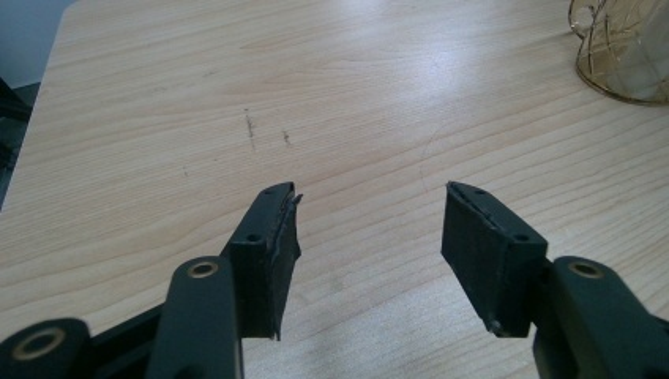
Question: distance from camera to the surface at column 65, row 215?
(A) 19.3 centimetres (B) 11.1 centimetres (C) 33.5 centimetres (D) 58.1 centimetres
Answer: A

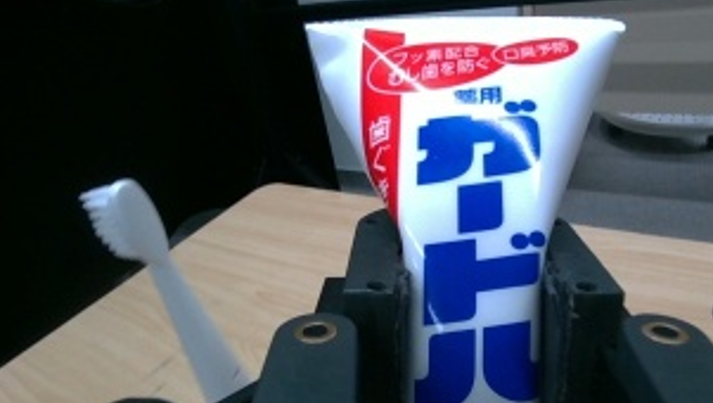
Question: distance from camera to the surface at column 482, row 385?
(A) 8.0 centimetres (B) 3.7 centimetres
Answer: A

